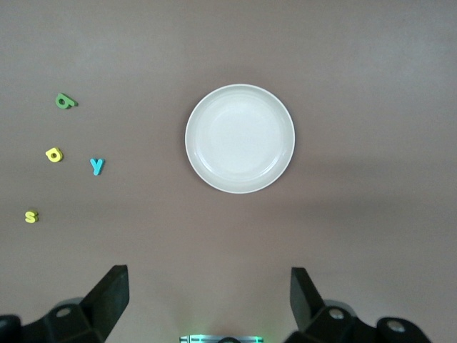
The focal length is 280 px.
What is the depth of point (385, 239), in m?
0.57
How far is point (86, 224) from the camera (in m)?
0.57
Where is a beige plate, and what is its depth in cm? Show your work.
Location: (240, 138)
Edges: (185, 138), (295, 138)
Apparent size = 295 - 185 = 110 px
Physical size: about 19.9 cm
Depth = focal length * physical size / apparent size = 280 * 19.9 / 110 = 50.7 cm
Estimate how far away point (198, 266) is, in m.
0.60
